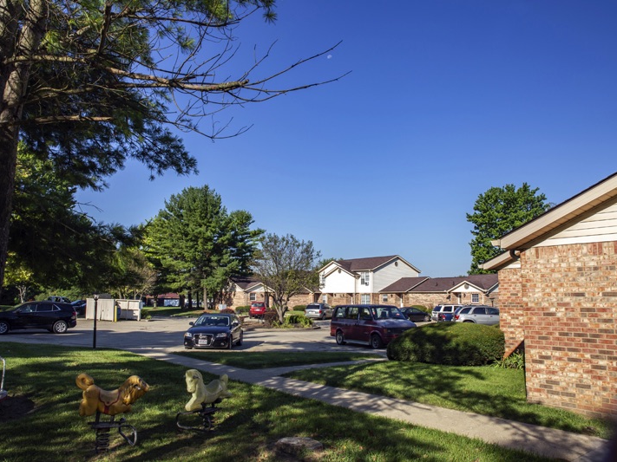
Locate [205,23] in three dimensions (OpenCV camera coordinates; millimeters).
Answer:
(-1000, -2006, 4631)

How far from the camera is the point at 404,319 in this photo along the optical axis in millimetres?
20730

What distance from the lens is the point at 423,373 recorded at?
11.6 metres

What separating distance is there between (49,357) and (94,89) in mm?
11375

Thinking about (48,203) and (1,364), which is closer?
(48,203)

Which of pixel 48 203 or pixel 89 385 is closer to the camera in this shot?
pixel 89 385

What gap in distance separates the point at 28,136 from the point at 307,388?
7.08 metres

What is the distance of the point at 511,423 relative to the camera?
7.34m

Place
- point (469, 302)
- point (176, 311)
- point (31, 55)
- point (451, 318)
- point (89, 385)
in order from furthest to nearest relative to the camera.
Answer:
point (176, 311), point (469, 302), point (451, 318), point (89, 385), point (31, 55)

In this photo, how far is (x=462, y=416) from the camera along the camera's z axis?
25.5 ft

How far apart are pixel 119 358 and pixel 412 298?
4526 cm

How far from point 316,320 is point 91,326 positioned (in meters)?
20.7

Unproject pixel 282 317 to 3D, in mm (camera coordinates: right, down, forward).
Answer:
(-1990, 6616, 36512)

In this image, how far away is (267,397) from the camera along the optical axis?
29.6 feet

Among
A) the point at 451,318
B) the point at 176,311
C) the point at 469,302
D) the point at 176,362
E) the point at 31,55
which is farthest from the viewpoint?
the point at 176,311

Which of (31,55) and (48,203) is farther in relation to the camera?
(48,203)

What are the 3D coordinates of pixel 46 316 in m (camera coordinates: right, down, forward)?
(-14.51, 4.76, 26.40)

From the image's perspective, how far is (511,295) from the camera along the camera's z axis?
1376 centimetres

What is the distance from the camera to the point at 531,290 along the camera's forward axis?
8.67m

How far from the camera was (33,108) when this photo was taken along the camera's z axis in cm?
706

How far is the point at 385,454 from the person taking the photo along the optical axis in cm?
578

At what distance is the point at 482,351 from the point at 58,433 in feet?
34.6

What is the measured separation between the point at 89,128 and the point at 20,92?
1801 mm
